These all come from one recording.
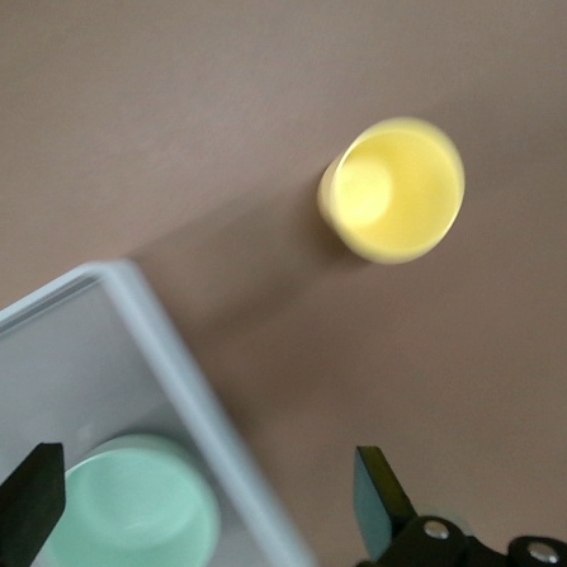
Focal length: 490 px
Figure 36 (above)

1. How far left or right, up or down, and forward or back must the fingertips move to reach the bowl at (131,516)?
left by 7.8 cm, down by 15.3 cm, forward by 20.8 cm
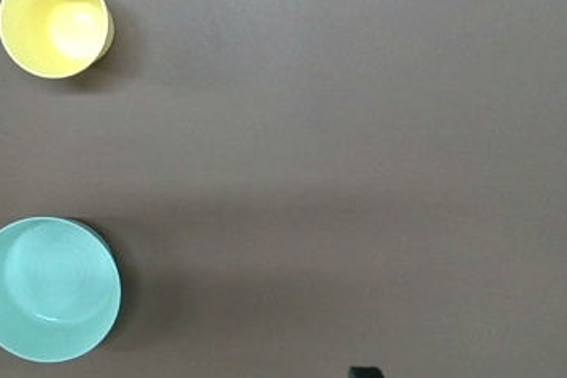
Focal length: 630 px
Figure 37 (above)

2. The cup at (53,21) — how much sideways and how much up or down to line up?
left by 11.3 cm, up by 12.8 cm
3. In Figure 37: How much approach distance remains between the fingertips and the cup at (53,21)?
~35.0 cm
